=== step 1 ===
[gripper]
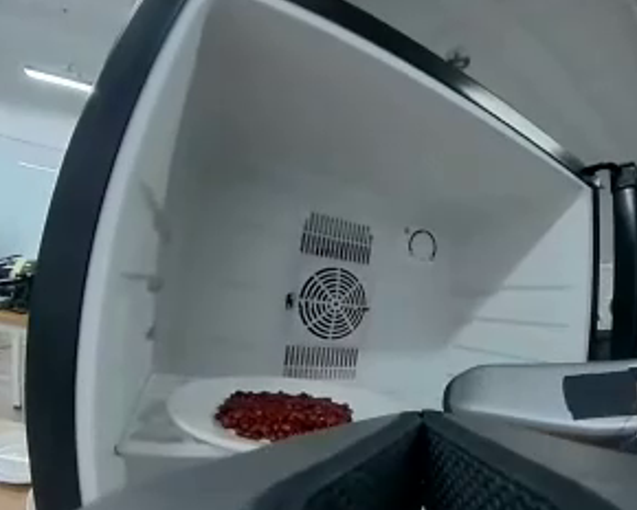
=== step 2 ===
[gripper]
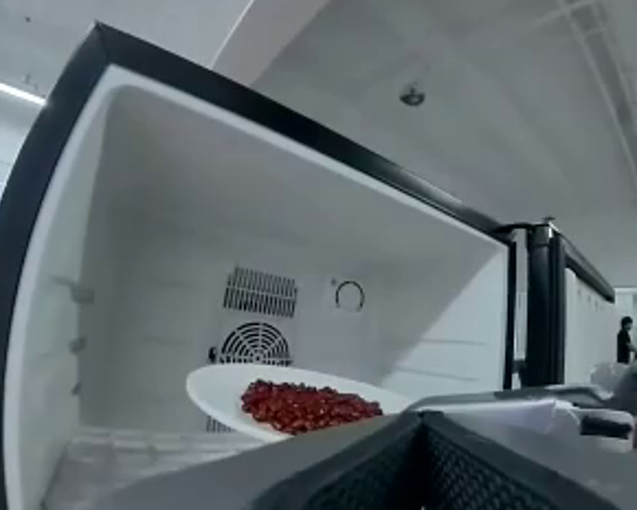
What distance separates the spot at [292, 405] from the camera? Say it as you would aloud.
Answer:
seventeen centimetres
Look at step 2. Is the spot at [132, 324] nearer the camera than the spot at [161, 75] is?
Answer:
no
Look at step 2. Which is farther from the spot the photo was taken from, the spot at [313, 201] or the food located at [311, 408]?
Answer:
the spot at [313, 201]
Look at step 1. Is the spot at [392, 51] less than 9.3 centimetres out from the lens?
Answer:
no
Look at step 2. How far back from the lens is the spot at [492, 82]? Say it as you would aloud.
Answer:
two hundred fifty-three centimetres
